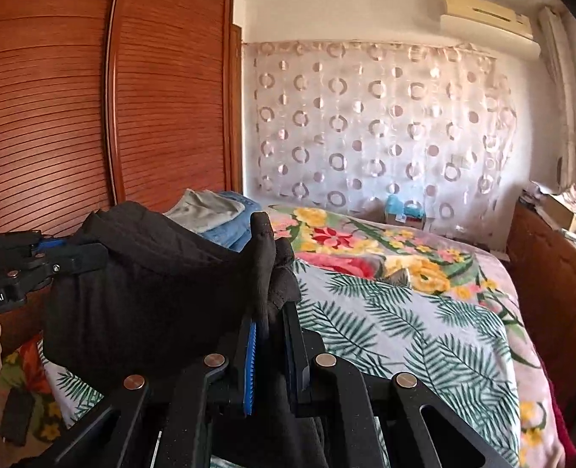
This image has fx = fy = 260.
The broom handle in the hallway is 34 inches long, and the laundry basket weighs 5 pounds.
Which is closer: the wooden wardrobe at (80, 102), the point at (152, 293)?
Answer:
the point at (152, 293)
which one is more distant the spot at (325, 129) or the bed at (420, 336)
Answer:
the spot at (325, 129)
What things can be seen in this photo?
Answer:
Bed, dark cloth, wooden wardrobe, curtain, air conditioner, folded clothes, gripper arms
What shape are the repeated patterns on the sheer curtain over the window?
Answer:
Circles
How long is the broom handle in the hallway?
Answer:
The broom handle is 34 inches long.
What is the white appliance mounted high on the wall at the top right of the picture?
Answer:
An air conditioner
